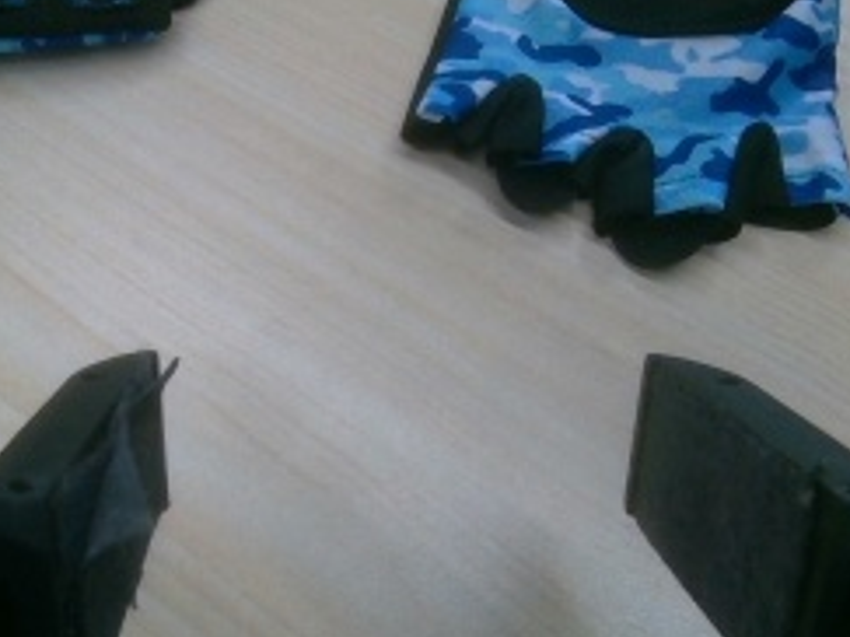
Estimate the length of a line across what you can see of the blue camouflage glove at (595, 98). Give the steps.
True size ≈ 9.0 cm
Endpoints: (414, 98), (834, 98)
Apparent size = 834 − 414 = 420 px
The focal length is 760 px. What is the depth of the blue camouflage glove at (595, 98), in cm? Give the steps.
Depth = focal length × true size ÷ apparent size = 760 × 9.0 ÷ 420 = 16.3 cm
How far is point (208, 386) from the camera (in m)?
0.143
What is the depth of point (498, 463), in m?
0.134
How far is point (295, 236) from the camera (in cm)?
15.9
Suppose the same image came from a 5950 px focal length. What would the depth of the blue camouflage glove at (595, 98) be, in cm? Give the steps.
Depth = focal length × true size ÷ apparent size = 5950 × 9.0 ÷ 420 = 127.5 cm
